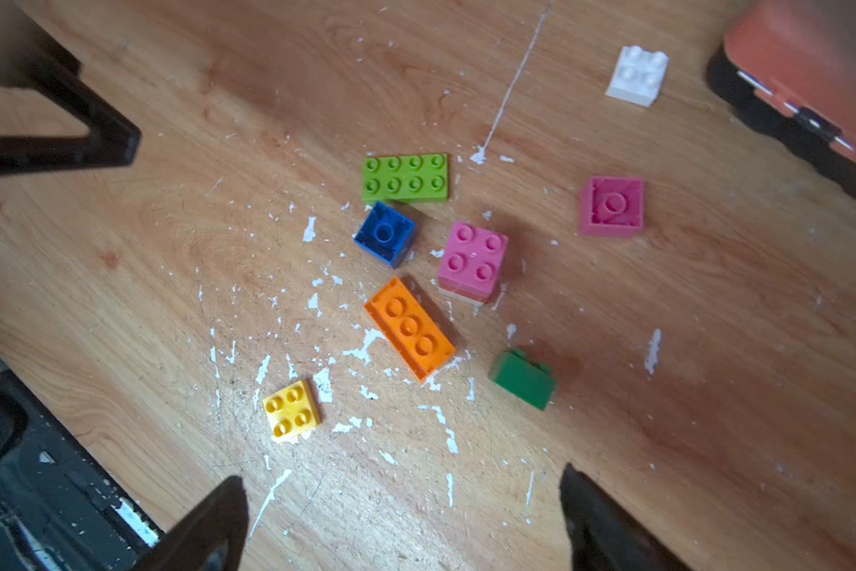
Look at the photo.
1. Is the separation between the green brick at (400, 179) and the tool tip below 350 mm?
Yes
2. how far left right up down to get on the pink brick at (471, 263)
(in mm) Positive means right and up.
35, 19
3. What forward advance puts the fingertips level with the yellow brick at (291, 410)? (in mm)
118
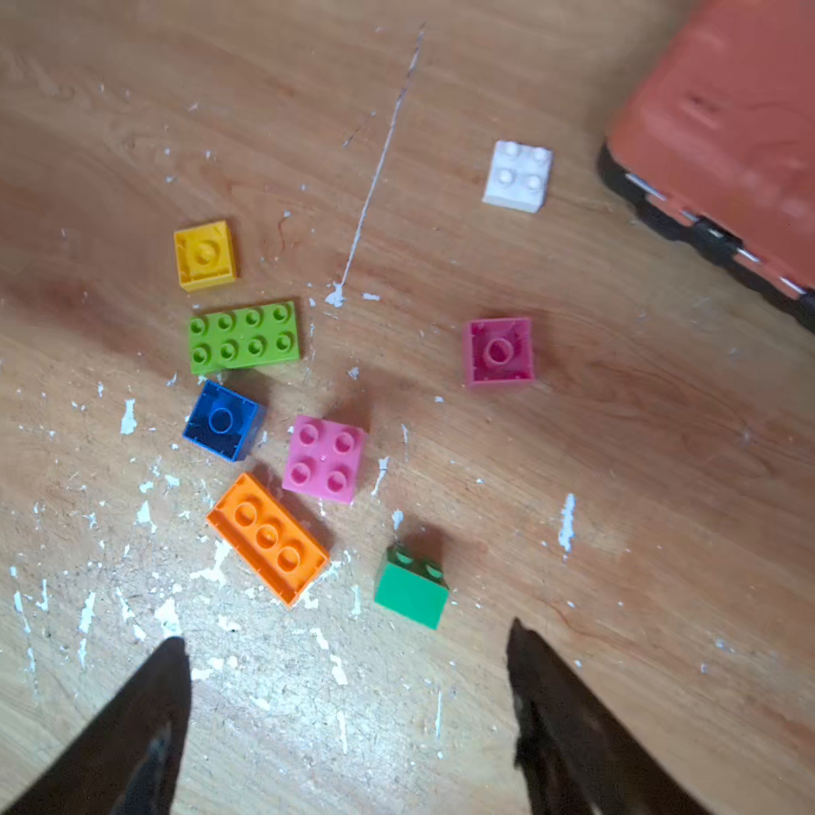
4. Is the separation between the yellow brick at (203, 244) and the tool tip below 540 mm?
Yes
5. What forward advance puts the fingertips level with the green brick at (244, 337)? (in mm)
186
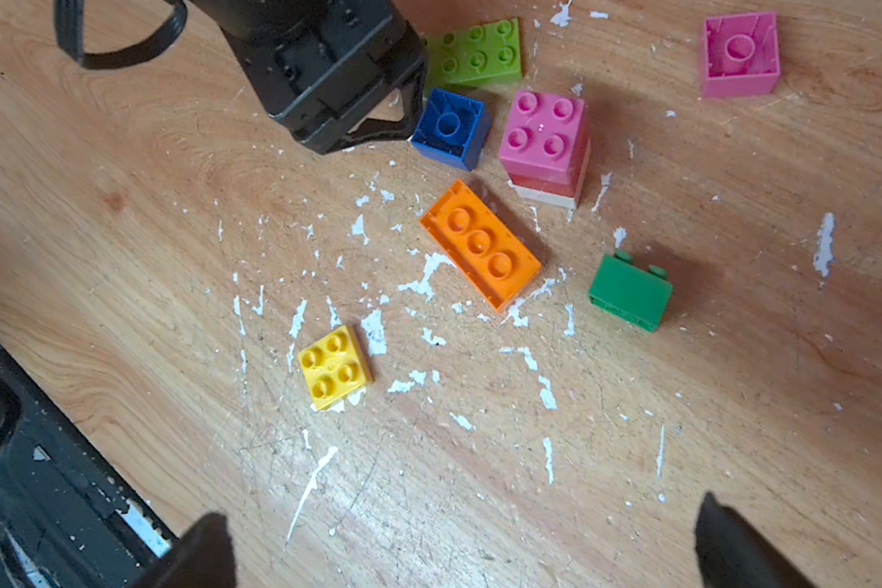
6. Is the separation between the pink brick at (737, 37) and the tool tip below 110 mm?
No
7. What forward advance puts the fingertips level with the green brick at (633, 293)? (in mm)
141
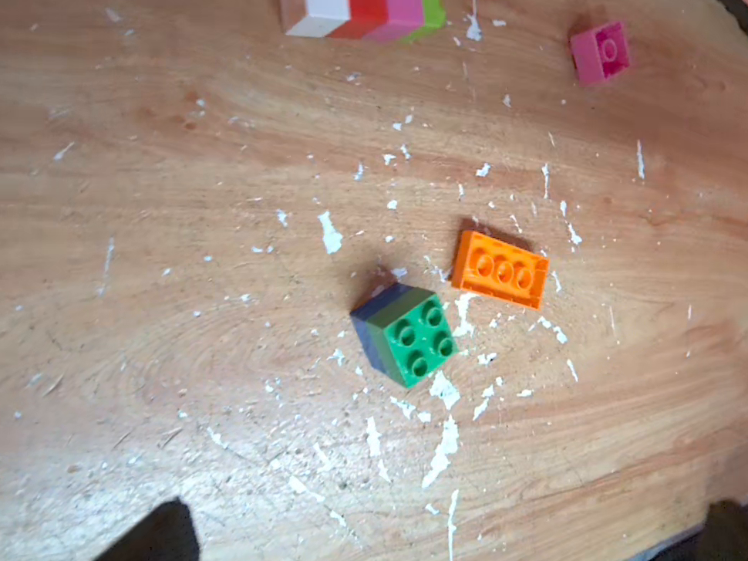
8. Is the separation between the orange brick at (496, 268) and the tool tip below 500 mm?
Yes
